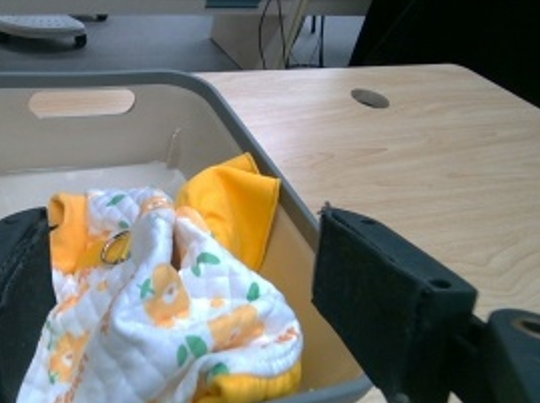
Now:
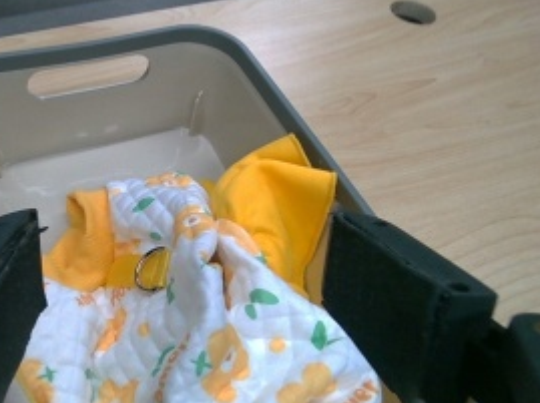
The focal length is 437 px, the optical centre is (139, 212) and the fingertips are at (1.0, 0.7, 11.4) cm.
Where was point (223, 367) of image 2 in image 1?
[165, 299]
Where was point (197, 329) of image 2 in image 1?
[146, 262]
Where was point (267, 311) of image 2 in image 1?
[210, 271]
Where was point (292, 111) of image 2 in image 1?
[250, 137]
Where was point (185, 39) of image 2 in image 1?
[167, 81]
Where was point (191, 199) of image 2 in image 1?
[157, 193]
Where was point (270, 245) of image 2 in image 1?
[219, 228]
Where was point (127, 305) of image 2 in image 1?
[91, 280]
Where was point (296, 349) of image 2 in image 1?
[232, 302]
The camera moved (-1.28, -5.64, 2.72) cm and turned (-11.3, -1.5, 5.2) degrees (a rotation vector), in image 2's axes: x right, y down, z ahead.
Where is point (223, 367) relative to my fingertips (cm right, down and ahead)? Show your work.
Match in image 1: (165, 299)
Lens distortion: small
Corrected for the turn = (165, 299) rotated by (11.3, 1.5, -5.2) degrees = (180, 209)
Disparity in y = 209 − 367 = -158 px
Pixels from centre = 209 − 212 = -3 px
Depth = (focal length × move down − pixels from centre × move ahead) / disparity = (437 × (-5.64) − (-3) × 2.72) / (-158) = (-2464.68 − (-8.16)) / (-158) = -2456.52 / (-158) = 15.5 cm
Right of the camera = (x − centre x) × depth / focal length = (223 − 139) × 15.5 / 437 = 3.0 cm
Down from the camera = (y − centre y) × depth / focal length = (367 − 212) × 15.5 / 437 = 5.5 cm
Offset = (right, down, depth) − fingertips = (3.0, 5.5, 15.5) − (1.0, 0.7, 11.4) = (2.0, 4.8, 4.1) cm
Between the fingers? no
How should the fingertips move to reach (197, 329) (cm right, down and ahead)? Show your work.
Match in image 1: (146, 262)
Lens distortion: small
Corrected for the turn = (146, 262) rotated by (11.3, 1.5, -5.2) degrees = (158, 174)
Disparity in y = 174 − 329 = -155 px
Pixels from centre = 174 − 212 = -38 px
Depth = (focal length × move down − pixels from centre × move ahead) / disparity = (437 × (-5.64) − (-38) × 2.72) / (-155) = (-2464.68 − (-103.36)) / (-155) = -2361.32 / (-155) = 15.2 cm
Right of the camera = (x − centre x) × depth / focal length = (197 − 139) × 15.2 / 437 = 2.0 cm
Down from the camera = (y − centre y) × depth / focal length = (329 − 212) × 15.2 / 437 = 4.1 cm
Offset = (right, down, depth) − fingertips = (2.0, 4.1, 15.2) − (1.0, 0.7, 11.4) = (1.0, 3.4, 3.8) cm
Between the fingers? no
